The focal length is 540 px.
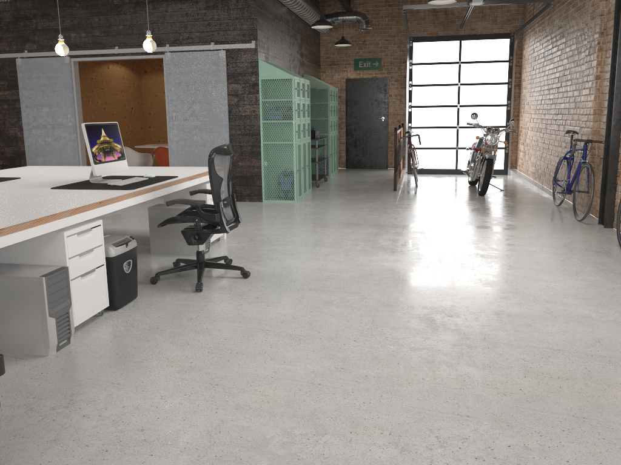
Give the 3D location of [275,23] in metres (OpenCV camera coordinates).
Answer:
(-0.57, -2.91, 8.60)

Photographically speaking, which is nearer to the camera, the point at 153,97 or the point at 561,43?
the point at 561,43

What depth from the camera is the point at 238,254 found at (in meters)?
5.08

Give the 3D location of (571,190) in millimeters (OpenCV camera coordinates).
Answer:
(3361, -192, 6915)

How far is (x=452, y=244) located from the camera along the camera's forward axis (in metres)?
5.36

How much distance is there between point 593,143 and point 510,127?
17.9 ft

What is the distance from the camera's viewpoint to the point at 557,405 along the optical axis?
7.88 feet

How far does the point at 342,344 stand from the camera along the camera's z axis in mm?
3077

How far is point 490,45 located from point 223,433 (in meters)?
11.4

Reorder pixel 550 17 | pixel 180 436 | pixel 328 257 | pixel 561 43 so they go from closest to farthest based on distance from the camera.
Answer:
pixel 180 436
pixel 328 257
pixel 561 43
pixel 550 17

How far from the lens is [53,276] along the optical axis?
9.78 feet

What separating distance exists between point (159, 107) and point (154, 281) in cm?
1015

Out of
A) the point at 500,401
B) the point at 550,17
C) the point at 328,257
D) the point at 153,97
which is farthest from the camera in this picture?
the point at 153,97

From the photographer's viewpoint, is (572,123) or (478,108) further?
(478,108)

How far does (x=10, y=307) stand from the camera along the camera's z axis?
2.98 meters

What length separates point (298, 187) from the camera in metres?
8.12

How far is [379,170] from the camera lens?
12310 millimetres

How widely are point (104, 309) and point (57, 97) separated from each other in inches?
234

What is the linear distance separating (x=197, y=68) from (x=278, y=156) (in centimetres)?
177

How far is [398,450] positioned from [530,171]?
30.9 feet

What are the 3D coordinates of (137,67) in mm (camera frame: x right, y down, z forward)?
(-4289, -3420, 13305)

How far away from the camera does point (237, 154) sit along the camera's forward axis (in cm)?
805

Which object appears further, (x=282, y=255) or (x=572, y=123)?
(x=572, y=123)
